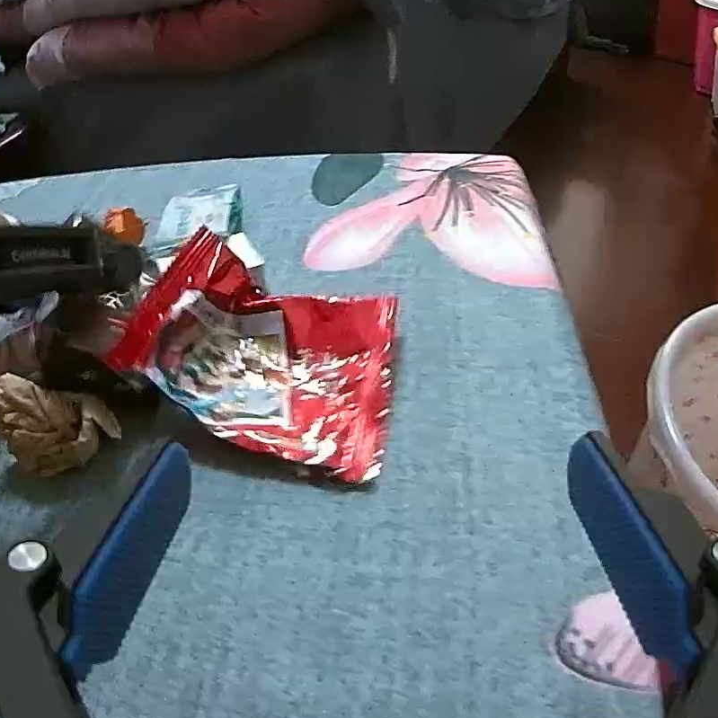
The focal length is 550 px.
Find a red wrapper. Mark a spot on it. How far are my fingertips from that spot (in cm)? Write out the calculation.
Where the fingertips would meet: at (386, 444), depth ≈ 12.9 cm
Red wrapper: at (278, 375), depth ≈ 21.9 cm
Ahead = object depth − fingertip depth = 21.9 − 12.9 = 9.0 cm
Right of the fingertips ≈ -4.3 cm
Down from the fingertips ≈ -0.3 cm
Distance = √(ahead² + right² + down²) = √(9.0² + (-4.3)² + (-0.3)²) = 10.0 cm
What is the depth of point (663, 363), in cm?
33.0
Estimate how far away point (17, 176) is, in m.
0.772
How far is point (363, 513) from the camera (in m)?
0.182
